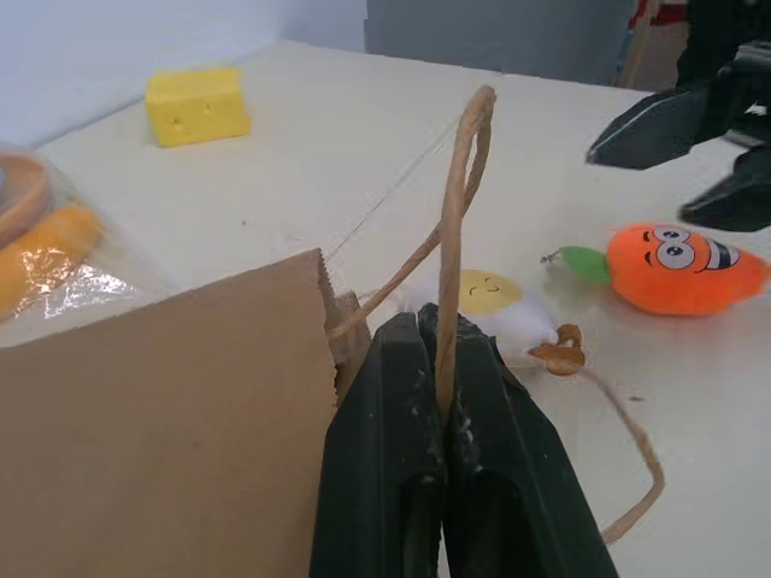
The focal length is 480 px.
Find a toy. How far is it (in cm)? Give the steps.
Pixel: (667, 270)
Edge pixels: (649, 310), (675, 226)
Size in pixels = √((675 - 649)² + (310 - 226)²) = 88 px
Actual size ≈ 5.5 cm
Distance from the camera = focal length × actual size / size in pixels = 480 × 5.5 / 88 = 30.0 cm
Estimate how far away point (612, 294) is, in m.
0.317
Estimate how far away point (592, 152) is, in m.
0.172
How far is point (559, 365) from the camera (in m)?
0.251
